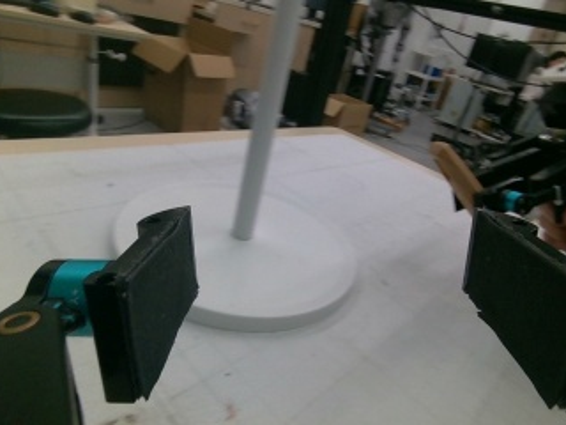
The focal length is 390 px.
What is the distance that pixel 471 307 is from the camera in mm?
341

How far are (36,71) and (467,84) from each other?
3668mm

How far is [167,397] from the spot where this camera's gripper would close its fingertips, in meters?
0.149

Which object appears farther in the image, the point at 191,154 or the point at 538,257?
the point at 191,154

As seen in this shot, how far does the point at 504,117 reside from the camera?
11.741 feet

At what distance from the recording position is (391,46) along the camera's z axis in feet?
12.462

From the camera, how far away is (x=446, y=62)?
4550mm

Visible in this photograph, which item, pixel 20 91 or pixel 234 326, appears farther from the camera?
pixel 20 91

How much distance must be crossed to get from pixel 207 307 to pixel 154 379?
0.596ft

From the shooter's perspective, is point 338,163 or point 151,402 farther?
point 338,163

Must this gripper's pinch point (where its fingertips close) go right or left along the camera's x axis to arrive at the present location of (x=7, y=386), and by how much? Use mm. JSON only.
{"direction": "left", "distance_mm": 47}

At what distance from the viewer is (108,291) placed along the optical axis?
0.065 m

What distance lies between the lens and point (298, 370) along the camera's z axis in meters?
0.238

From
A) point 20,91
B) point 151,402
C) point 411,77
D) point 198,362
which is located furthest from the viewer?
point 411,77

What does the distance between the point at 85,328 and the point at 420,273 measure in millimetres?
346

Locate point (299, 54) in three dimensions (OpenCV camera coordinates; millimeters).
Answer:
(147, -1367, 3306)

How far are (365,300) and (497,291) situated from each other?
0.769 feet

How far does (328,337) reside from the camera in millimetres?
269

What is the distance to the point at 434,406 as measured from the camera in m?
0.235

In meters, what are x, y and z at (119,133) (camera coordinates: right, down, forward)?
(-0.947, -0.457, 2.248)

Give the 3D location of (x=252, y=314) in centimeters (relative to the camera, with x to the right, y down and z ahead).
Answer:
(-2.0, 6.8, 25.7)

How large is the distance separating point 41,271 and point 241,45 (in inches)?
119.58

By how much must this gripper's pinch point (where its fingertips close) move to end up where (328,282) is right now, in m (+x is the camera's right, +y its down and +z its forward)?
(0.024, 0.049, 0.195)

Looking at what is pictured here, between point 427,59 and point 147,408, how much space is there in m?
5.243

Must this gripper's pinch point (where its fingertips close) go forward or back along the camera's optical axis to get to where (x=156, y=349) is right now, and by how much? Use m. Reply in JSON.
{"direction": "back", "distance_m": 0.036}

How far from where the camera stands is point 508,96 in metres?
3.615

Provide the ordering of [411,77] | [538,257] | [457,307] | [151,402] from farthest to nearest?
[411,77]
[457,307]
[151,402]
[538,257]
